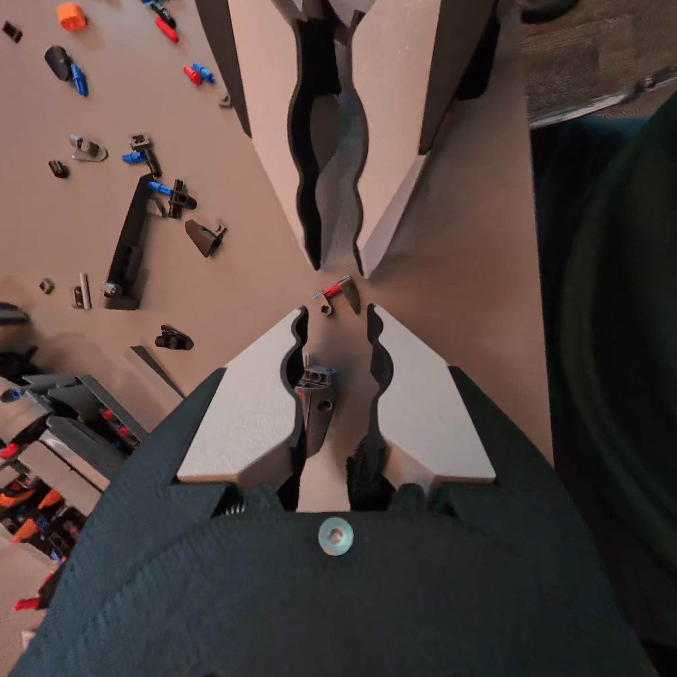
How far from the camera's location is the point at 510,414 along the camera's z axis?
0.16 meters

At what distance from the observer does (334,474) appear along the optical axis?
0.585 ft

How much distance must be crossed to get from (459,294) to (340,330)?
2.80 inches

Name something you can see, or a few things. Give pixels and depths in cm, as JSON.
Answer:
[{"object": "table", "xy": [458, 329], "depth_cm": 16.2}]

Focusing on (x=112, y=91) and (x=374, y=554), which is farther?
(x=112, y=91)

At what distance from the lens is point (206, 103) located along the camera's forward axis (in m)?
0.17

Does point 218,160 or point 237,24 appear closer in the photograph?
point 237,24

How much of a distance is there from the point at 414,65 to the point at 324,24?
0.04m

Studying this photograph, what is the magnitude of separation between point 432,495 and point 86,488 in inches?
7.42

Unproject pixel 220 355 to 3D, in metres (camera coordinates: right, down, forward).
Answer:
(-0.077, 0.011, 0.184)

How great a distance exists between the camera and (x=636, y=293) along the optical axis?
133mm

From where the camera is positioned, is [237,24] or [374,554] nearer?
[374,554]

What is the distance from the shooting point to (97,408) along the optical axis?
0.19 m

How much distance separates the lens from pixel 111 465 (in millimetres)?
163

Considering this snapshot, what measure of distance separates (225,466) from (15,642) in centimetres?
35.1

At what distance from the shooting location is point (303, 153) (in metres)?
0.12

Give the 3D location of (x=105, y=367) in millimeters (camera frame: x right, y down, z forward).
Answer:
(-161, 20, 197)

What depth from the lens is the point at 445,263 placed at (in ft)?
0.53
